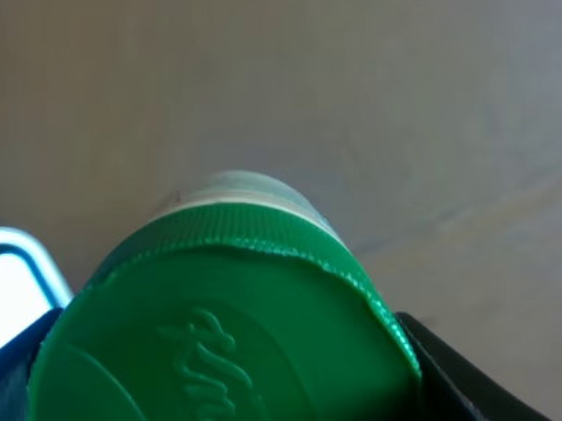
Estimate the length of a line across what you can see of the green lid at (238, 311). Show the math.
Actual size ≈ 5.1 cm
Edges: (65, 311), (388, 311)
Size in the image = 388 - 65 = 323 px
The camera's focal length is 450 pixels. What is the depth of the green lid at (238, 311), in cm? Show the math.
Distance from the camera = focal length * actual size / size in the image = 450 * 5.1 / 323 = 7.1 cm
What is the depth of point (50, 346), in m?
0.07
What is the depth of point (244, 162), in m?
0.25
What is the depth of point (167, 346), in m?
0.07
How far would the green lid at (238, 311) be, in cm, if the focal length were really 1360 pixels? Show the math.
Distance from the camera = focal length * actual size / size in the image = 1360 * 5.1 / 323 = 21.5 cm
